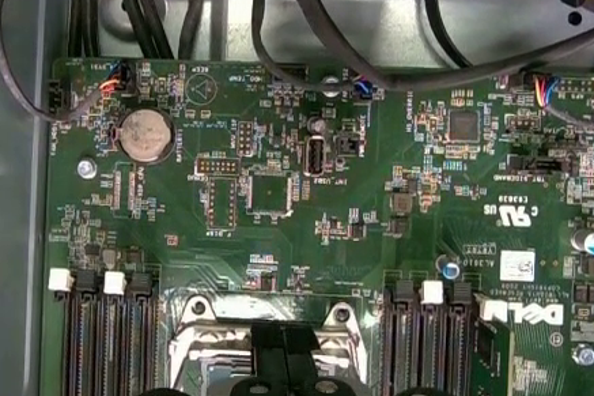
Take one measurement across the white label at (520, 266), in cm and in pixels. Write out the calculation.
Real size ≈ 1.3 cm
Edges: (500, 266), (534, 266)
Size in the image = 534 − 500 = 34 px
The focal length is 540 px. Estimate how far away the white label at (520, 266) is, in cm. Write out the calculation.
Distance from the camera = focal length × real size ÷ size in the image = 540 × 1.3 ÷ 34 = 20.6 cm
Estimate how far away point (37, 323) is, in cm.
20.9
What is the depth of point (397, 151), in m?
0.208
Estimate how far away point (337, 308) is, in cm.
20.6
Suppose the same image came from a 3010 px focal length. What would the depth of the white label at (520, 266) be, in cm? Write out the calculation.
Distance from the camera = focal length × real size ÷ size in the image = 3010 × 1.3 ÷ 34 = 115.1 cm
